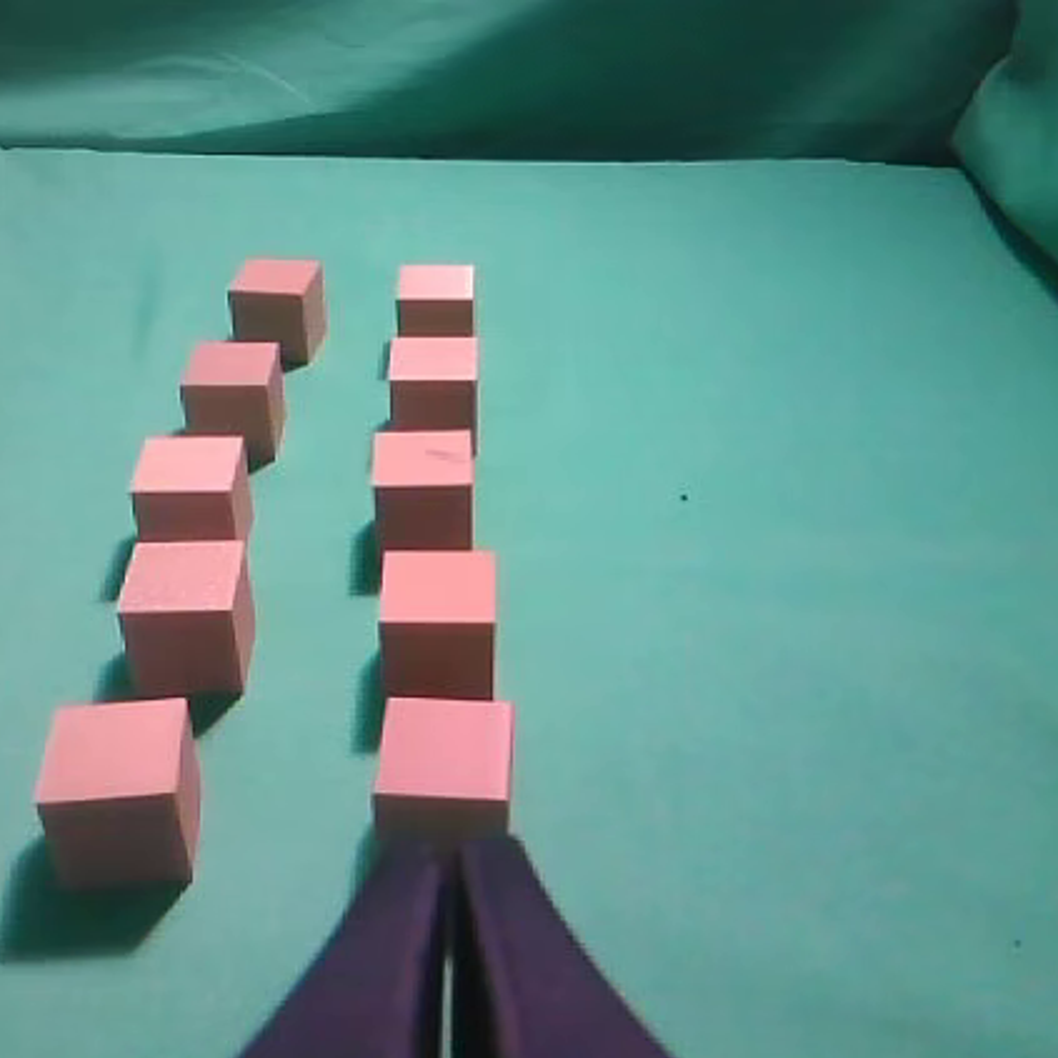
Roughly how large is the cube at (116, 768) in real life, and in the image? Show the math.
Physical size ≈ 4.0 cm
Edges: (113, 705), (124, 884)
Apparent size = √((124 − 113)² + (884 − 705)²) = 179 px
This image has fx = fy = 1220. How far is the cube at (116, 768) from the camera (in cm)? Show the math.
Depth = focal length × physical size ÷ apparent size = 1220 × 4.0 ÷ 179 = 27.3 cm
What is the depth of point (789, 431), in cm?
43.7
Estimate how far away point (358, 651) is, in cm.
34.2
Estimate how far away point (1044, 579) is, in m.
0.366
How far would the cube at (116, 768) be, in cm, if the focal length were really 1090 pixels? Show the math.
Depth = focal length × physical size ÷ apparent size = 1090 × 4.0 ÷ 179 = 24.4 cm
